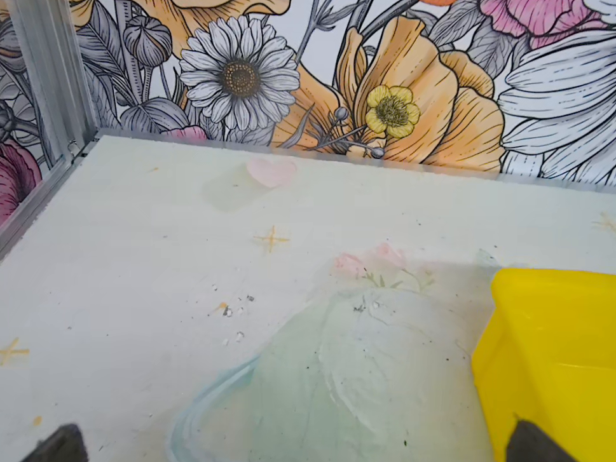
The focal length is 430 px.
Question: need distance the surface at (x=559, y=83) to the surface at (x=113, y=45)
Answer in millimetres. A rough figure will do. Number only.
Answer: 471

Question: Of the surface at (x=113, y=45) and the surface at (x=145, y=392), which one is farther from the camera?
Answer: surface at (x=113, y=45)

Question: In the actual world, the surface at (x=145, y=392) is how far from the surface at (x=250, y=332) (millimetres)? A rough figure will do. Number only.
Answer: 74

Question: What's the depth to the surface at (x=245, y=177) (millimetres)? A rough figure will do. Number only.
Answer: 432

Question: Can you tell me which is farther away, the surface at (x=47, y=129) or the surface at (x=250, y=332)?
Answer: surface at (x=47, y=129)

